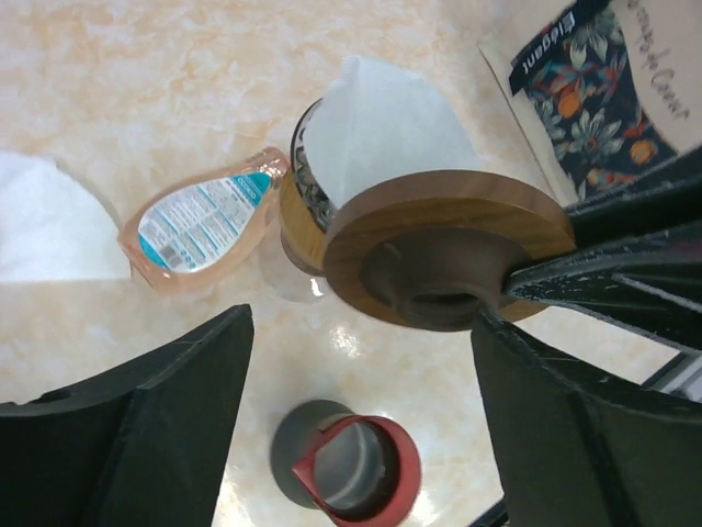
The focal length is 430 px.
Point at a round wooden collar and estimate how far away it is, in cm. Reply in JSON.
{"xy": [439, 253], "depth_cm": 15.3}
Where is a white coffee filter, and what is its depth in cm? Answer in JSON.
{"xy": [384, 126], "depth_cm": 26.5}
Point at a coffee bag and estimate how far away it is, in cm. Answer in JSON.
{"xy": [614, 77], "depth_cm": 48.2}
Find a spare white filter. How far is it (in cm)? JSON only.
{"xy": [49, 231], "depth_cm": 35.9}
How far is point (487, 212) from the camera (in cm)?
13.8
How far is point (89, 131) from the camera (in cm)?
40.0
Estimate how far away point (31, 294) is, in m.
0.347
